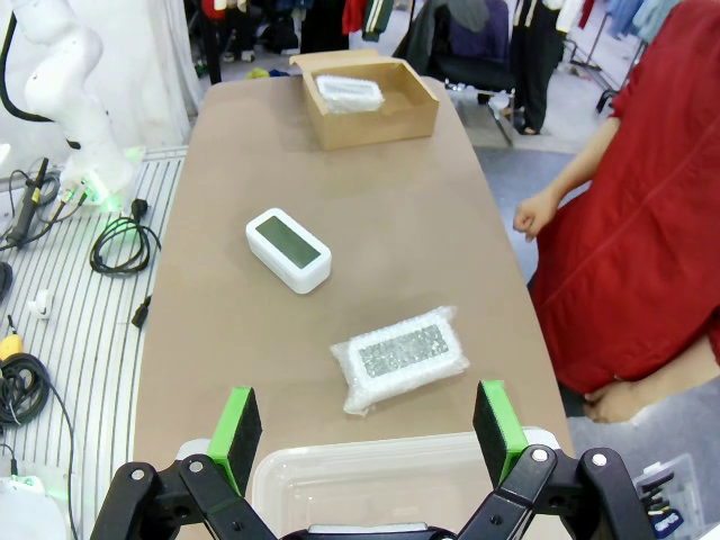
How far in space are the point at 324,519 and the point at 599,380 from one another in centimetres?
55.5

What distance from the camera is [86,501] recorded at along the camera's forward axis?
1.657ft

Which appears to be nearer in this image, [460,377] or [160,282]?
[460,377]

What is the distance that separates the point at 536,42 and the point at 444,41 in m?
0.545

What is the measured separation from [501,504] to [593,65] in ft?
14.335

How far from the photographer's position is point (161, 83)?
1645mm

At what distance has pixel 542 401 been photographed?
0.525 metres

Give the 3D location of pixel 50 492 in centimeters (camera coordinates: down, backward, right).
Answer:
(36.8, -48.7, -53.7)

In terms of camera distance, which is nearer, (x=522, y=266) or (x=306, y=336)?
(x=306, y=336)

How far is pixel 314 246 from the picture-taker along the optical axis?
1.948ft

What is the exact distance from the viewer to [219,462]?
0.108 meters

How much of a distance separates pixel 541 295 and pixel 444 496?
478mm

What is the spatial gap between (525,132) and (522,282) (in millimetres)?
2141

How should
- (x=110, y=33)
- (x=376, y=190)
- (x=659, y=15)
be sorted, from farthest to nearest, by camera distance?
(x=659, y=15) → (x=110, y=33) → (x=376, y=190)

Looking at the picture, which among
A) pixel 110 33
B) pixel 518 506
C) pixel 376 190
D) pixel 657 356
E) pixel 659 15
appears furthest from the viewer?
pixel 659 15

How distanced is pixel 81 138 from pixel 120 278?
32.0 centimetres

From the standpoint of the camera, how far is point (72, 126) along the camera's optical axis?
0.653 meters

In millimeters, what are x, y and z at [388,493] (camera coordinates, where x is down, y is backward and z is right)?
(261, -452, 35)

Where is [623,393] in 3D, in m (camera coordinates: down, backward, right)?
(0.204, -0.606, 0.470)

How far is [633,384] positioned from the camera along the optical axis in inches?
23.43

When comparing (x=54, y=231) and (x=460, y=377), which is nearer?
(x=460, y=377)

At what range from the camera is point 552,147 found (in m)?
2.351

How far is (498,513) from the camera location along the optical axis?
81 mm
